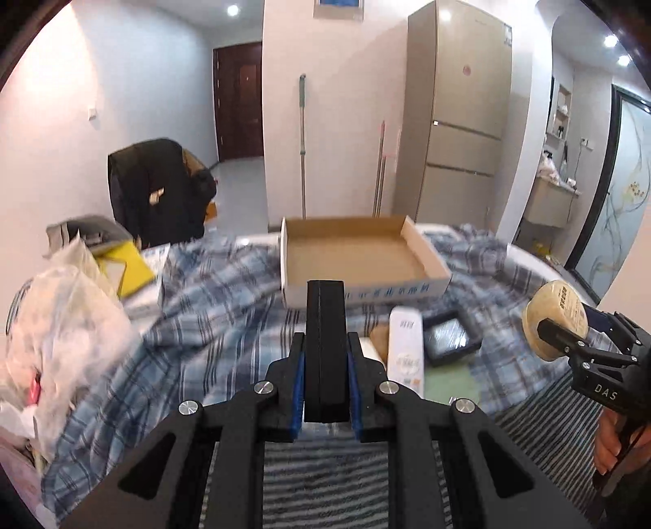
[request] Could you estimate how far the upright black box at x=326, y=346 is from the camera?
(A) 226 millimeters
(B) 109 millimeters
(C) 76 millimeters
(D) 157 millimeters
[reply] B
[request] quick check: the spot at pixel x=141, y=236 or the plaid cloth at x=228, y=309 closer to cam?
(A) the spot at pixel x=141, y=236
(B) the plaid cloth at x=228, y=309
[reply] B
[request] Which is closer to the camera if you compare the spot at pixel x=309, y=426 and the spot at pixel x=400, y=154?
(A) the spot at pixel x=309, y=426
(B) the spot at pixel x=400, y=154
[reply] A
[request] How far is the spot at pixel x=172, y=183 from where the picture was taken?
(A) 541 millimeters
(B) 1117 millimeters
(C) 2307 millimeters
[reply] B
[request] Measure the straight-line distance from the plaid cloth at x=228, y=309 to the spot at pixel x=400, y=154.
(A) 1664 millimeters
(B) 3405 millimeters
[reply] A
